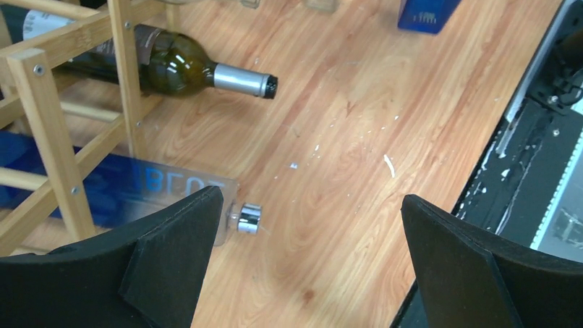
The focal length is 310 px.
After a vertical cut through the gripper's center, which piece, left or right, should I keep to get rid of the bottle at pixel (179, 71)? right
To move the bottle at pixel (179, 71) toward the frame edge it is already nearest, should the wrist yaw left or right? right
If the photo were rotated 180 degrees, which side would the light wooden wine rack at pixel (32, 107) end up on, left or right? right
